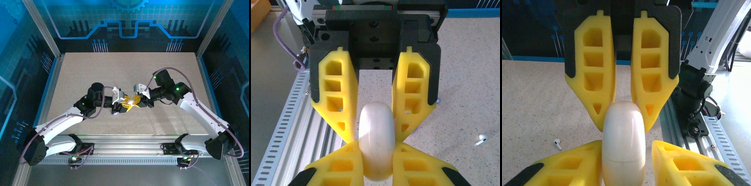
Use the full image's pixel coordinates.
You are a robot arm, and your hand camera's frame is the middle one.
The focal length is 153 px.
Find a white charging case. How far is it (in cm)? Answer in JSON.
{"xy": [376, 122], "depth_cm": 8.1}
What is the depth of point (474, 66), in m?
0.46
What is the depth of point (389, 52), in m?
0.13
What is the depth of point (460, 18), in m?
0.59
